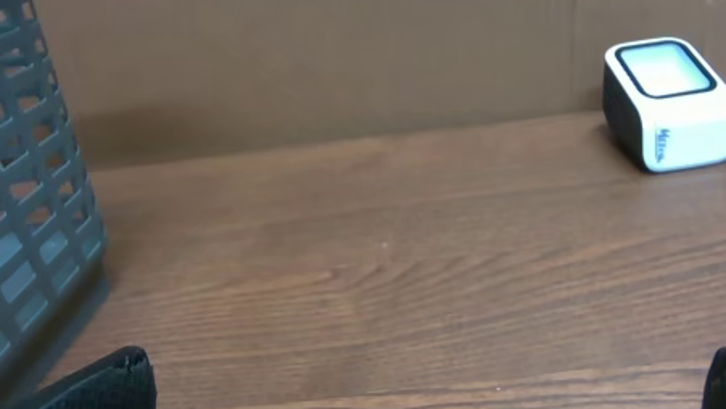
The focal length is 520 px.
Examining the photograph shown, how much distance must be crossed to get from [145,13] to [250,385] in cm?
44.1

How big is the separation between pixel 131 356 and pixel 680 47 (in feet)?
1.760

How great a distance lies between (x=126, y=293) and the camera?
43.8 centimetres

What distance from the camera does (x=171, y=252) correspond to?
0.483 metres

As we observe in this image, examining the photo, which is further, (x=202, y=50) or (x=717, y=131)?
(x=202, y=50)

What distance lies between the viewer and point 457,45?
568 mm

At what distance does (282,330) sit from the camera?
14.41 inches

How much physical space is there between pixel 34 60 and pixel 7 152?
0.220 ft

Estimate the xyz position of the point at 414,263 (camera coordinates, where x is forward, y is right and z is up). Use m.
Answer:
(0.402, 0.040, -0.045)

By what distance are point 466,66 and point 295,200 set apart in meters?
0.242

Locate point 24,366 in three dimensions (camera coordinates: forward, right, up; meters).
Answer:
(0.354, -0.211, -0.102)

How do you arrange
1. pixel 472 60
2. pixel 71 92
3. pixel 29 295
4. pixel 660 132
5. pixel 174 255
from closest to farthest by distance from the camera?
pixel 29 295 < pixel 660 132 < pixel 174 255 < pixel 472 60 < pixel 71 92

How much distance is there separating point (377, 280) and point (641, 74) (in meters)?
0.305

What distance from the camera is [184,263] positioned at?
0.463 m

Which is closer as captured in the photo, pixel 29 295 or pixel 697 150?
pixel 29 295

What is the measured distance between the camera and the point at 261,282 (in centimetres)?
41.9

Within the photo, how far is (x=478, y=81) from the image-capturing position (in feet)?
1.924

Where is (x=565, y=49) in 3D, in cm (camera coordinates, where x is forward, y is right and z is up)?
(55.7, 22.6, 17.3)

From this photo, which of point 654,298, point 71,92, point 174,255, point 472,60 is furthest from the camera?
point 71,92

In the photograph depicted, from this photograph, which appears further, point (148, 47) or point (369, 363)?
point (148, 47)

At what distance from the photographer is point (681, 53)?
0.461 metres

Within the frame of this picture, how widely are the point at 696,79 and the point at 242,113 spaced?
48.3 cm

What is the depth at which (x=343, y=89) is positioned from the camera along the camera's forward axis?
0.607 metres
